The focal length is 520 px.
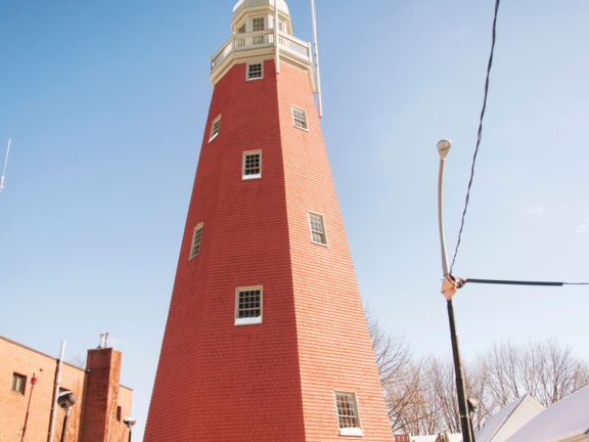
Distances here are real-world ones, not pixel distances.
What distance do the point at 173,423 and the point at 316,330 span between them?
5452 mm

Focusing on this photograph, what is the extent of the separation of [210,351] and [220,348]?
35cm

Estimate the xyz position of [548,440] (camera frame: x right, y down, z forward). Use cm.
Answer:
(1001, 864, 2060)

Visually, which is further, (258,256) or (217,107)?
(217,107)

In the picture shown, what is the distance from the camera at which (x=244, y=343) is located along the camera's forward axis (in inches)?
664

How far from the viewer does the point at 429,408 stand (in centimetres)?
5433

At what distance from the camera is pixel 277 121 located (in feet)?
71.9

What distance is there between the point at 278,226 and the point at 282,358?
193 inches

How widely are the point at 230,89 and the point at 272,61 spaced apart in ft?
8.21

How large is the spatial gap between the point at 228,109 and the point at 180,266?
7159 millimetres

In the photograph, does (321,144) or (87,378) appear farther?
(87,378)

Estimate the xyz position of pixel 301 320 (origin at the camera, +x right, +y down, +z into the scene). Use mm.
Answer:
(216, 3280, 17085)

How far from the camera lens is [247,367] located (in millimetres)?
16386

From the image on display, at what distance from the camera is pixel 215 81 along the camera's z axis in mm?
25923

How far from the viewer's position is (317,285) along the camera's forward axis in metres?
18.4

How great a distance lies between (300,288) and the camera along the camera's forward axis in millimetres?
17740

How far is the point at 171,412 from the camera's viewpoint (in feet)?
55.6

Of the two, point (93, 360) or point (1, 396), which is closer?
point (1, 396)

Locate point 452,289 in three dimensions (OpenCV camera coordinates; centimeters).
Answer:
(323, 139, 1065)

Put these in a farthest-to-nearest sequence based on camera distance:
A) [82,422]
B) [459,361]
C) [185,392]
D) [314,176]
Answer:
[82,422] > [314,176] > [185,392] > [459,361]

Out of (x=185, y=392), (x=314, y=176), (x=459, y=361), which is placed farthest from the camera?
(x=314, y=176)

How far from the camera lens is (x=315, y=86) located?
25.8 m

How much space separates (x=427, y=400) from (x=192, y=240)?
41348 millimetres
